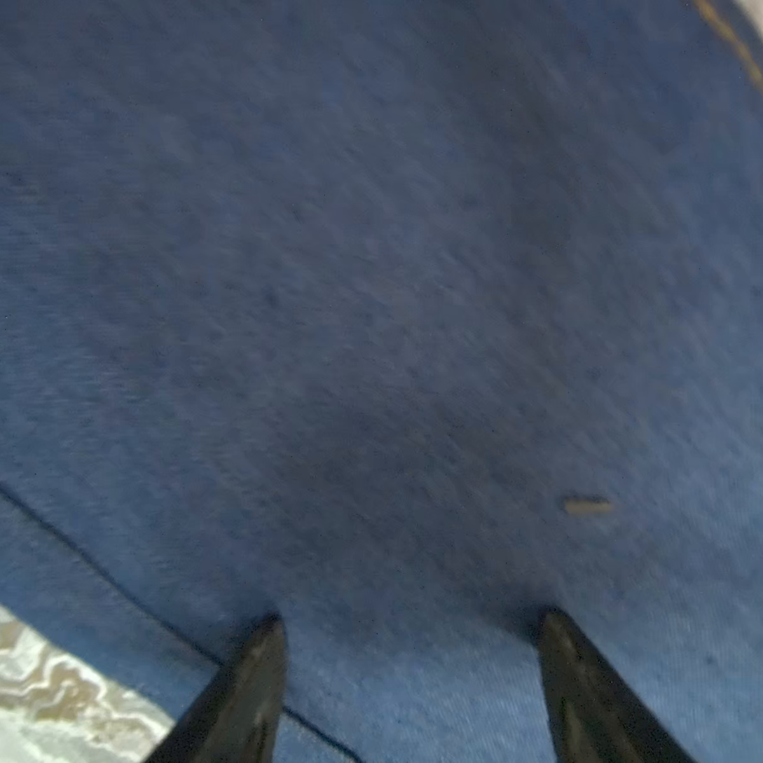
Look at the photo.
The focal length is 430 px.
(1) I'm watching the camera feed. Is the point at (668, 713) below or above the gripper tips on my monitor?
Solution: Below.
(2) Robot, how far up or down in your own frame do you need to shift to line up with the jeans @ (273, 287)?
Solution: 0.068 m up.
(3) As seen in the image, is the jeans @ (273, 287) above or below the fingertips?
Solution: Above.
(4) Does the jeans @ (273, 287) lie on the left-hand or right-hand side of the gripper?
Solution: Left.
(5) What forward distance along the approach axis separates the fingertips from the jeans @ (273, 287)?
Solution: Around 0.015 m.
